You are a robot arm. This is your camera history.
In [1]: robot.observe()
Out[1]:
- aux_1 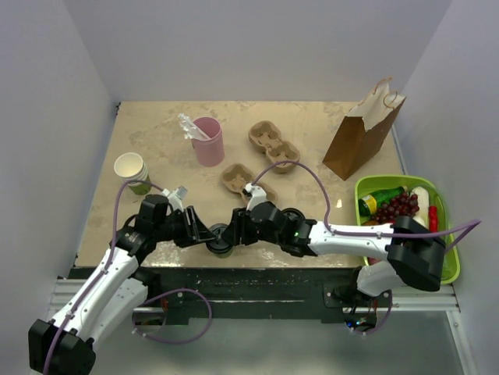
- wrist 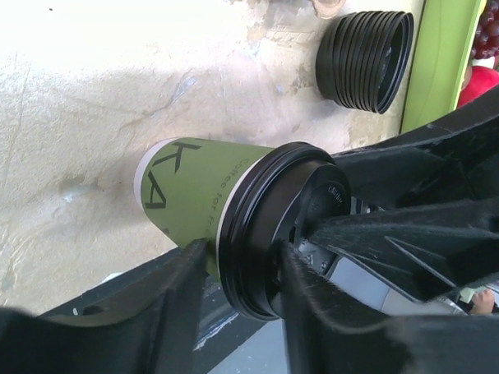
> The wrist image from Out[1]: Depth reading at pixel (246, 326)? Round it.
About 34 cm
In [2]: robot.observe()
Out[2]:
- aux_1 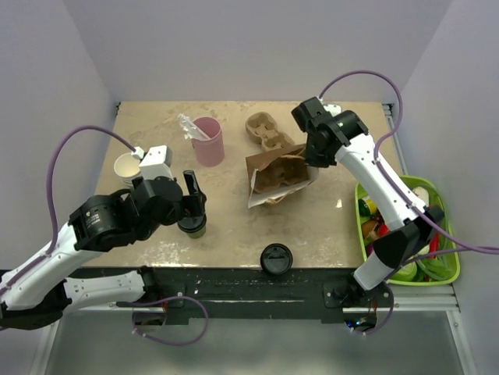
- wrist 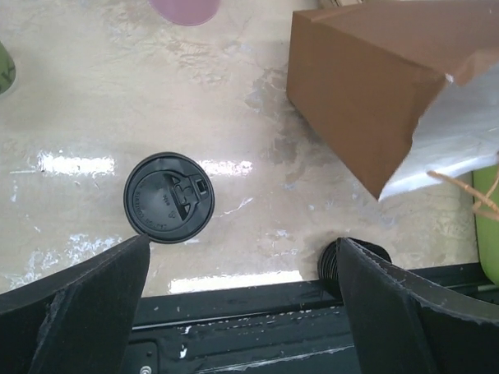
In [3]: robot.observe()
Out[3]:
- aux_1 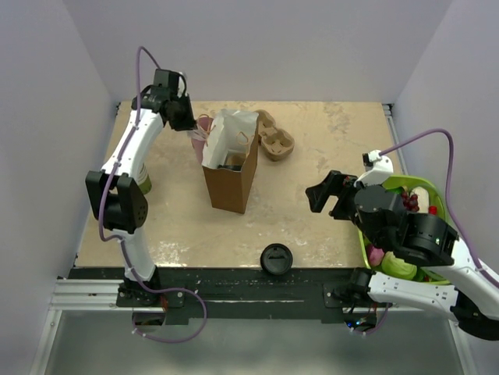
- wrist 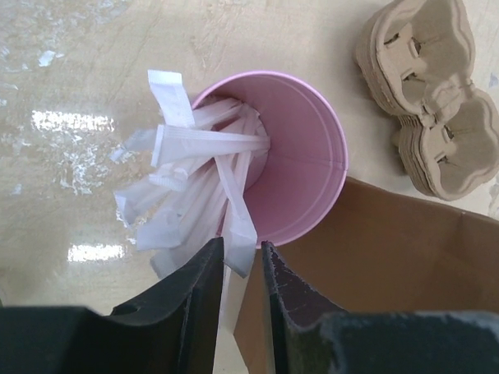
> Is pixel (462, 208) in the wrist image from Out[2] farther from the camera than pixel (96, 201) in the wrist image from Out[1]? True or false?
True
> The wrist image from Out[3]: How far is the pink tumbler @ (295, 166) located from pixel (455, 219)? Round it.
About 14 cm
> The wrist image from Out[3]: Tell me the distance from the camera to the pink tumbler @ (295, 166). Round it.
About 26 cm
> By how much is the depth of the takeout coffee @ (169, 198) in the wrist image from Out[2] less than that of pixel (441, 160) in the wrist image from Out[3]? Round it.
6 cm
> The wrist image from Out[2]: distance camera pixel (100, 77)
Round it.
About 42 cm
